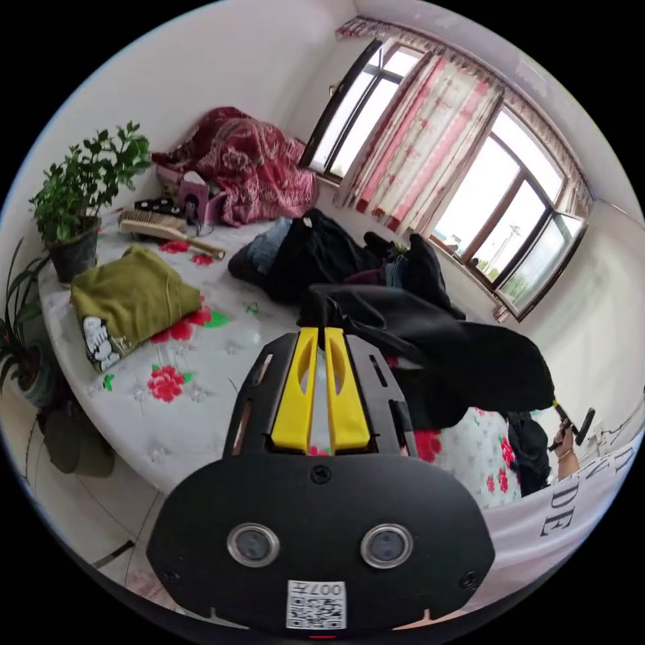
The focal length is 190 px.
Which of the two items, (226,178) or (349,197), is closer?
(226,178)

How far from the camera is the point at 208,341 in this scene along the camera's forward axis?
1.516 ft

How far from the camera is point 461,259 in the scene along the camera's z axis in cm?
201.7

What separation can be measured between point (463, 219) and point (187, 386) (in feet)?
9.54

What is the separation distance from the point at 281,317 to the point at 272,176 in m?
1.17

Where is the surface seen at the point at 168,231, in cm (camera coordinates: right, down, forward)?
(-68.8, -42.3, 59.2)

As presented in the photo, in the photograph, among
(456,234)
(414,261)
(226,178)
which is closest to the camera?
(414,261)

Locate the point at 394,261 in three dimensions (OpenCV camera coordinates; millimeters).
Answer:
(323, -311, 822)

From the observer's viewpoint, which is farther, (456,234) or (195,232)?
(456,234)

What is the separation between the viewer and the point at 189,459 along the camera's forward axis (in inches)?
10.11

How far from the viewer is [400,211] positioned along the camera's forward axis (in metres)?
1.70

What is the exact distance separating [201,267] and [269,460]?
81.5 cm

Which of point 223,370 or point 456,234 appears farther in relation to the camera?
point 456,234

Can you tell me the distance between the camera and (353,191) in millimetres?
1667

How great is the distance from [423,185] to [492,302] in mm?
1722

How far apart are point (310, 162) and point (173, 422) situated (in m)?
1.93

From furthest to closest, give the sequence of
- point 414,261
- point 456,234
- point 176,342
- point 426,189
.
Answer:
point 456,234 → point 426,189 → point 414,261 → point 176,342

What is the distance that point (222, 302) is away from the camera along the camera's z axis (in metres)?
0.57

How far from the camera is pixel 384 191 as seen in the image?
1597mm

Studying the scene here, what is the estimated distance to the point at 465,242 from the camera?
1.93m

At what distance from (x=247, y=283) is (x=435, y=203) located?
1.99m

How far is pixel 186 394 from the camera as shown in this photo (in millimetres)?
344

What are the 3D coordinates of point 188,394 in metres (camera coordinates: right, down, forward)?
(-0.310, 0.150, 0.347)
